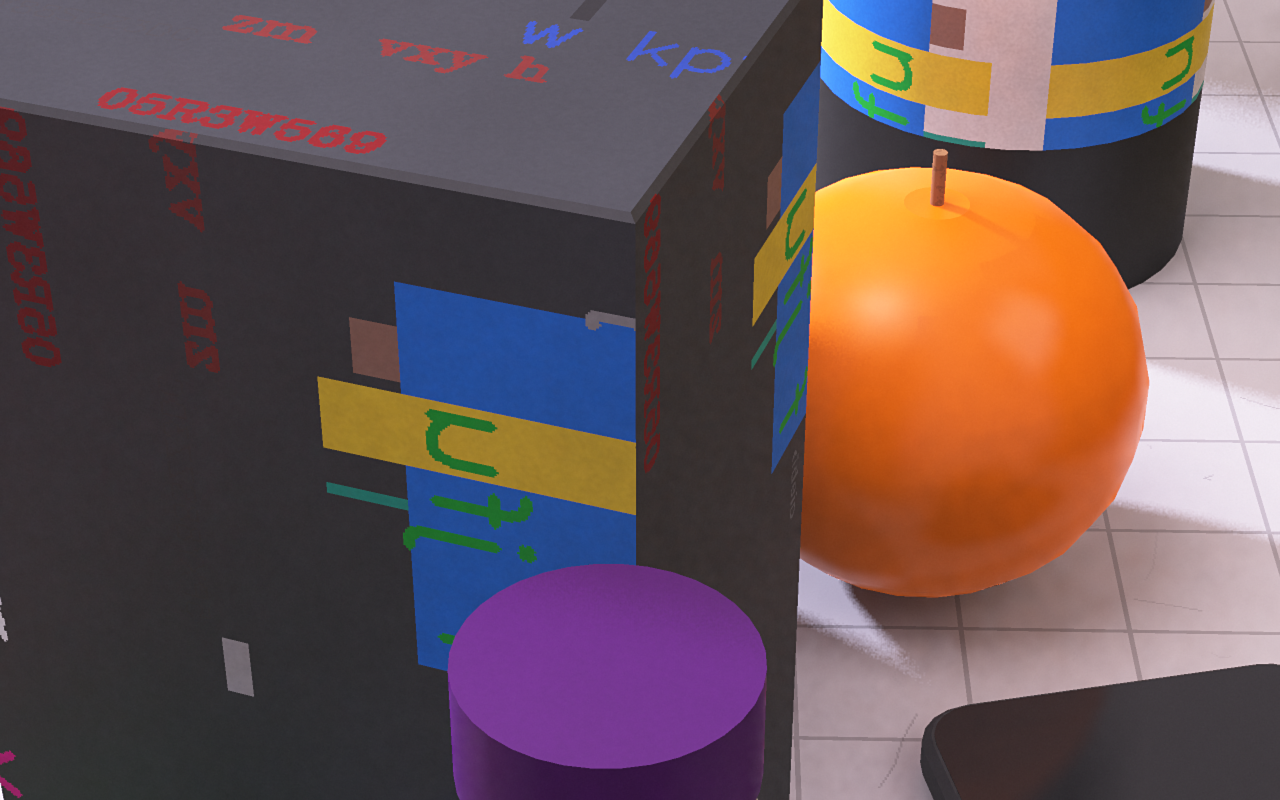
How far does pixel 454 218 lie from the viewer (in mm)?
266

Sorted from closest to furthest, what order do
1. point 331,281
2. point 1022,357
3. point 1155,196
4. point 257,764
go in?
point 331,281
point 257,764
point 1022,357
point 1155,196

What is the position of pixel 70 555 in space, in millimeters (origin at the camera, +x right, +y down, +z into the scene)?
(-70, 19, 314)

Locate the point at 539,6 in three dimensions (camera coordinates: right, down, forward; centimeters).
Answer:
(-1.2, -4.6, 30.0)

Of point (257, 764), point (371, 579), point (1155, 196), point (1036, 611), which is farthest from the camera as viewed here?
point (1155, 196)

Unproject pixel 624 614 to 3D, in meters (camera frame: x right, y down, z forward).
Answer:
(-0.001, 0.021, 0.246)

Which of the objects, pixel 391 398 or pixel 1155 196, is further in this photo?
pixel 1155 196

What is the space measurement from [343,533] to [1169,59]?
0.989ft

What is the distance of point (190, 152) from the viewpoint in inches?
10.79

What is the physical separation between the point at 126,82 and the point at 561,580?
8.0 centimetres

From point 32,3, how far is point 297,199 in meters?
0.052

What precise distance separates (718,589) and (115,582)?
7.5cm

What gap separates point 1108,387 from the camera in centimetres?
44.5

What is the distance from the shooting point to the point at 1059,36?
52.9 cm

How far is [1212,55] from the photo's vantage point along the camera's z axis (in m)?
0.672

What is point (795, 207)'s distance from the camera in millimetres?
320

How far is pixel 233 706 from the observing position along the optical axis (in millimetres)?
319

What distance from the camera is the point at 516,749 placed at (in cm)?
23.0

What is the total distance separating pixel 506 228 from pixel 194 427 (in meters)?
0.053

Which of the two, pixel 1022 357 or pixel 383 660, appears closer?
pixel 383 660

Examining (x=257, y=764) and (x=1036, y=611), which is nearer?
(x=257, y=764)

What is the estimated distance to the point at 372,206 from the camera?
0.884 feet
